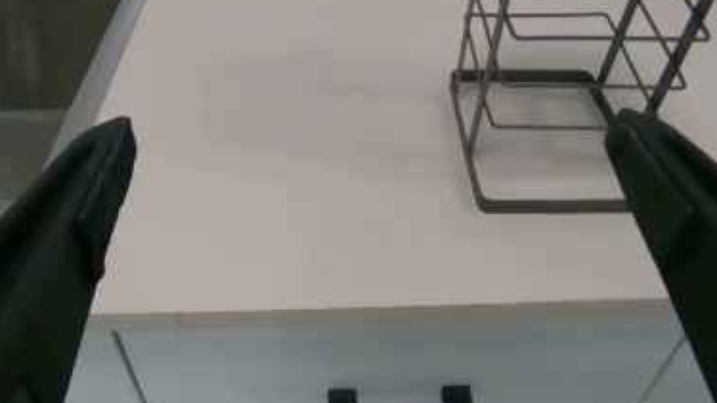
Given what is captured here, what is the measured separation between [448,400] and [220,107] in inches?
10.74

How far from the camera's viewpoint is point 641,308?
14.37 inches

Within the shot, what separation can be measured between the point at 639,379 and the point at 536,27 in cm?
31.4

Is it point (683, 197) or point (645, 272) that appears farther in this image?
point (645, 272)

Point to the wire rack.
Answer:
(601, 12)

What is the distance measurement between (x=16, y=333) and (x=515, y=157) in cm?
39.7

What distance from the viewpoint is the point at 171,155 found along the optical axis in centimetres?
43.4

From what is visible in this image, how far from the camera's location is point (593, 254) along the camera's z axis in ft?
1.265

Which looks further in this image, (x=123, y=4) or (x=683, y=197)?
(x=123, y=4)

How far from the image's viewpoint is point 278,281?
361 mm

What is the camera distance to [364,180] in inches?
16.69

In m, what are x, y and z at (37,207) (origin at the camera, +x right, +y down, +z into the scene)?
(-0.052, 0.001, 0.098)

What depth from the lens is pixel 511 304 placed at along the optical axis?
1.174 ft

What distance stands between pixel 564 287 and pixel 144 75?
357 mm

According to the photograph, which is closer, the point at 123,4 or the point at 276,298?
the point at 276,298

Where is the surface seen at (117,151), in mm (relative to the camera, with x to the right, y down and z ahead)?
(-46, -9, 115)

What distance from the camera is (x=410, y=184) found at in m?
0.422

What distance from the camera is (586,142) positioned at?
0.457 m
